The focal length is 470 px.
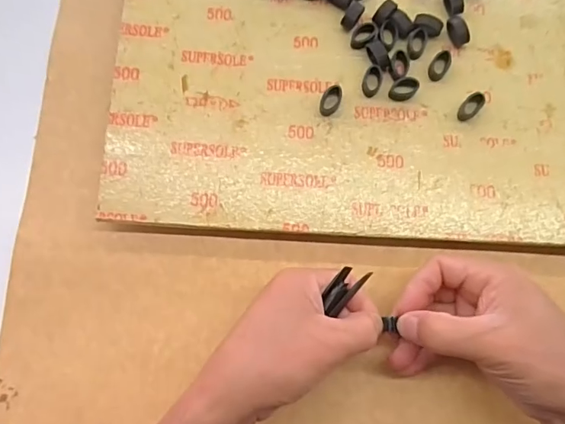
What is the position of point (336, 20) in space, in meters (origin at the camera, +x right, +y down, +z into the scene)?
(0.042, -0.148, 0.357)

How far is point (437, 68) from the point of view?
13.72 inches

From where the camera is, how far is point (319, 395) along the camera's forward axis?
323mm

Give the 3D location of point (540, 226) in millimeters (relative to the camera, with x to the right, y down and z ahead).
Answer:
(182, 10, 329)

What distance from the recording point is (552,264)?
34.1 cm

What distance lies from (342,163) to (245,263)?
0.332ft

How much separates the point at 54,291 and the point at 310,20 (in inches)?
10.84

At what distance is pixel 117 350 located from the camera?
13.01 inches

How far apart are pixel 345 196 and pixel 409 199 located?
4.5cm

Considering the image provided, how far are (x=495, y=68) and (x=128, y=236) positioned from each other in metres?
0.30

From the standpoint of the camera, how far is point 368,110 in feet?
1.14

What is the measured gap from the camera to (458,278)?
0.30m

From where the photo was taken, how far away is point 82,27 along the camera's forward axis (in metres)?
0.38

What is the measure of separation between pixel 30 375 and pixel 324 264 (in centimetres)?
21.8

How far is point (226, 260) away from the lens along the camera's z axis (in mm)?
343

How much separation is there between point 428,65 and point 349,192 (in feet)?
0.38

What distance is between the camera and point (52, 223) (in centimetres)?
34.6

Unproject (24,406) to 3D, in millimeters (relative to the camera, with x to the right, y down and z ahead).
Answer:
(-175, 132, 324)
